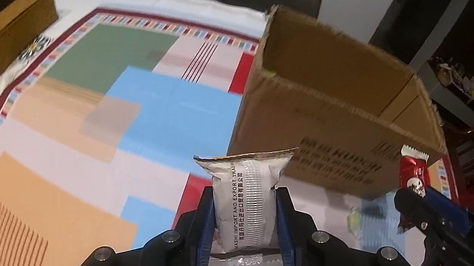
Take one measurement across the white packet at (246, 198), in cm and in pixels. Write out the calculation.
Physical size ≈ 4.5 cm
Endpoints: (243, 154), (250, 249)
Size in pixels = √((250 − 243)² + (249 − 154)²) = 95 px
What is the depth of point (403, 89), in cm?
29.4
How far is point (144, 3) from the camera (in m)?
0.503
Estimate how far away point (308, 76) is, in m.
0.332
